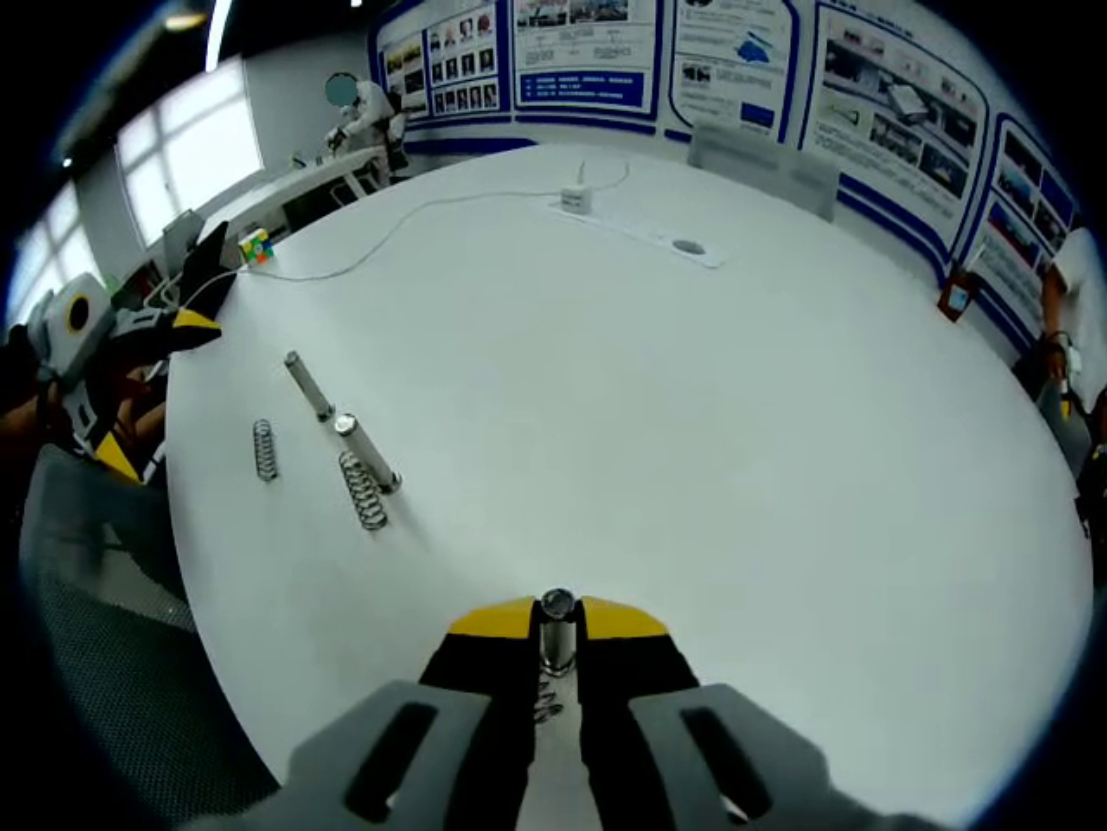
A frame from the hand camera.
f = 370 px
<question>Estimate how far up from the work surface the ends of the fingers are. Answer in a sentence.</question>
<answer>I'd estimate 3.8 cm.</answer>
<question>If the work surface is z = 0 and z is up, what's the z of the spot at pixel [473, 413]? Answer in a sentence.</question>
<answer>Its height is 0.0 cm.</answer>
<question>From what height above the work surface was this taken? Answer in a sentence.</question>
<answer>The camera is at 17.6 cm.</answer>
